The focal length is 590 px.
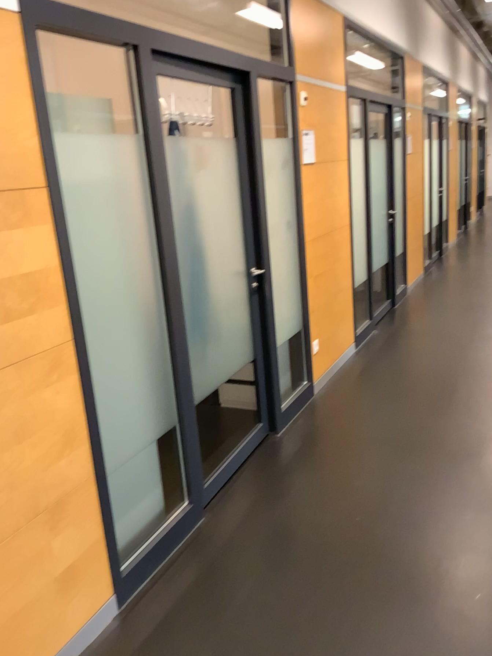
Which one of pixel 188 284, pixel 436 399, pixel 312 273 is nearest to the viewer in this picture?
pixel 188 284

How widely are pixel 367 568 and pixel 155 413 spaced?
1069 millimetres

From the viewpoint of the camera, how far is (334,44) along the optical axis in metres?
4.38

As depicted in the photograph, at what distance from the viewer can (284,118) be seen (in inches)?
143

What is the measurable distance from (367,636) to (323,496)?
2.88 ft

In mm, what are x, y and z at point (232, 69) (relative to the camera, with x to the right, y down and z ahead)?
(-67, -1284, 2877)

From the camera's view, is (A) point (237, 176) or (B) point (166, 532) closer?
(B) point (166, 532)

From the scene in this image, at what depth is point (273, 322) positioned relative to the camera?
3.54 metres

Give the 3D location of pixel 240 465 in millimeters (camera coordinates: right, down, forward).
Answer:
(-29, 748, 3195)

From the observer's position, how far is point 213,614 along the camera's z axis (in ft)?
7.12

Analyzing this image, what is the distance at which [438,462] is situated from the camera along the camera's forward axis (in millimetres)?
3063

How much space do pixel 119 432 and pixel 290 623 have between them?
95 centimetres

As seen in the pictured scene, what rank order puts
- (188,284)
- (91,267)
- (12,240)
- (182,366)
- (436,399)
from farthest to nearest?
(436,399) > (188,284) > (182,366) > (91,267) > (12,240)

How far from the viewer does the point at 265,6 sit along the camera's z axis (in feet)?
13.4

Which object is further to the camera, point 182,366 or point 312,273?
point 312,273

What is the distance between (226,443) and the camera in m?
3.49

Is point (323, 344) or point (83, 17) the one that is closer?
point (83, 17)

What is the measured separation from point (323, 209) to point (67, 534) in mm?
3011

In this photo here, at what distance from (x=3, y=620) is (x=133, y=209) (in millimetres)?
1489

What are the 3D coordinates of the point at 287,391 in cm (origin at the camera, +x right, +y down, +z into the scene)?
(27, 41, 383)

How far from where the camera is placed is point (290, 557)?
2450 mm

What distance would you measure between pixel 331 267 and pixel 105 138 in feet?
8.04

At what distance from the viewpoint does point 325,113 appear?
4281mm
